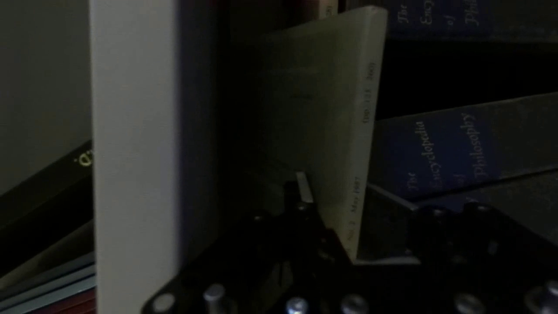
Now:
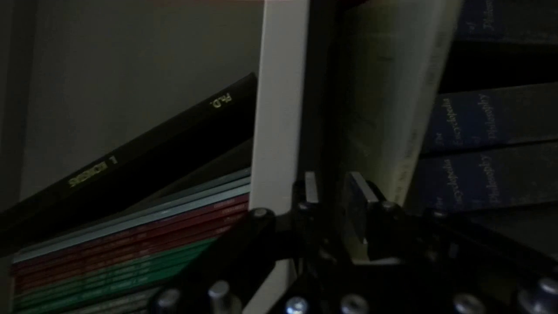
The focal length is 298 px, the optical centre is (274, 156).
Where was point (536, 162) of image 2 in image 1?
[533, 202]
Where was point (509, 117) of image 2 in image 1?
[500, 143]
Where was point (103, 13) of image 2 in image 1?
out of view
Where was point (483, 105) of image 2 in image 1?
[467, 129]
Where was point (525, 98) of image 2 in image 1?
[518, 116]
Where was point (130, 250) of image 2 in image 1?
out of view
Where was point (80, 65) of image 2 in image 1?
out of view
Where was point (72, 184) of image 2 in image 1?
out of view
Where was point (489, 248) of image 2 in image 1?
on the gripper
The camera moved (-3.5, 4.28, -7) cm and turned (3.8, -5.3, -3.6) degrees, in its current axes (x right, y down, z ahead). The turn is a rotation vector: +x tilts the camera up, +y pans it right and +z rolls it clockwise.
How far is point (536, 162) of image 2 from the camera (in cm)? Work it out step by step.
Same point in image 1: (533, 202)
Lens distortion: small
Without the rotation = (533, 202) rotated by (-3.8, 5.3, 3.6) degrees = (586, 247)
Shift in y = 247 − 162 = 85 px
Pixels from centre = 247 − 156 = 91 px
Depth = (focal length × move down − pixels from centre × move ahead) ÷ shift = (298 × 4.28 − 91 × (-7)) ÷ 85 = (1275.44 − (-637)) ÷ 85 = 1912.44 ÷ 85 = 22.5 cm
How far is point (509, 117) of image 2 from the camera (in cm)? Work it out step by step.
Same point in image 1: (500, 143)
Lens distortion: small
Without the rotation = (500, 143) rotated by (-3.8, 5.3, 3.6) degrees = (547, 179)
Shift in y = 179 − 117 = 62 px
Pixels from centre = 179 − 156 = 23 px
Depth = (focal length × move down − pixels from centre × move ahead) ÷ shift = (298 × 4.28 − 23 × (-7)) ÷ 62 = (1275.44 − (-161)) ÷ 62 = 1436.44 ÷ 62 = 23.2 cm
